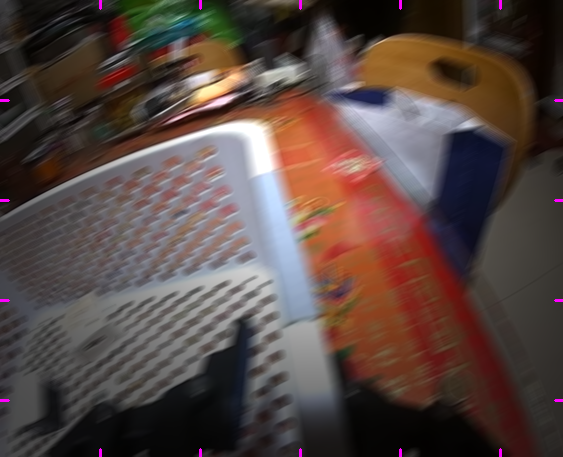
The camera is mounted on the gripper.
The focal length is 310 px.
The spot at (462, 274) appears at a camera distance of 220mm.
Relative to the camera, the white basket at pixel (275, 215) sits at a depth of 106mm.
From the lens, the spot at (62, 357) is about 210mm away.
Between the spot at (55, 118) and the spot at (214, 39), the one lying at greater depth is the spot at (214, 39).
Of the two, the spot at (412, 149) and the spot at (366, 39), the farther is the spot at (366, 39).
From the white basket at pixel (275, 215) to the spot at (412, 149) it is 423mm.
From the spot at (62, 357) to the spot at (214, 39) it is 1078mm.
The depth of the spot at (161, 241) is 221mm.
